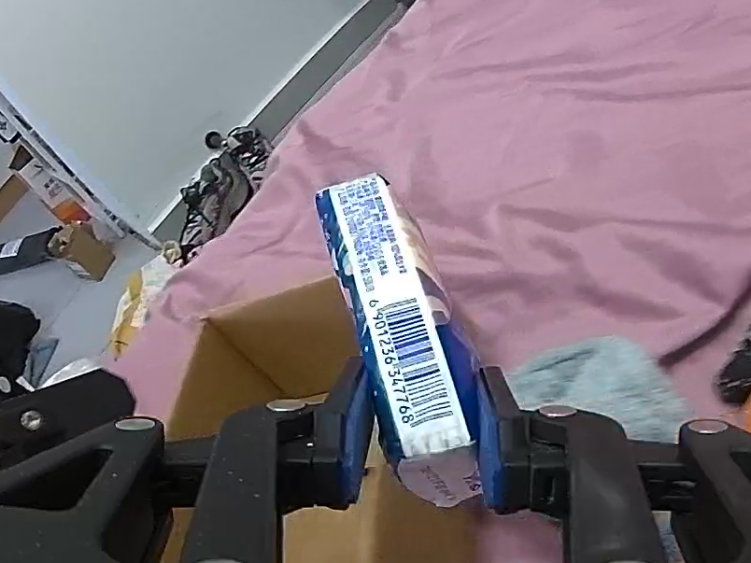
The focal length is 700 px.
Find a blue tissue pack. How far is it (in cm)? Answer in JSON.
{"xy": [418, 355], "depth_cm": 12.7}
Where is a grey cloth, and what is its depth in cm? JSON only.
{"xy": [610, 376], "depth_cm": 28.6}
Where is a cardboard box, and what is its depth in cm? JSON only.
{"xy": [283, 346], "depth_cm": 43.1}
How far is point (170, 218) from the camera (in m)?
1.535
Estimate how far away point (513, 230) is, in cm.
45.9
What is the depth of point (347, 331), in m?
0.414
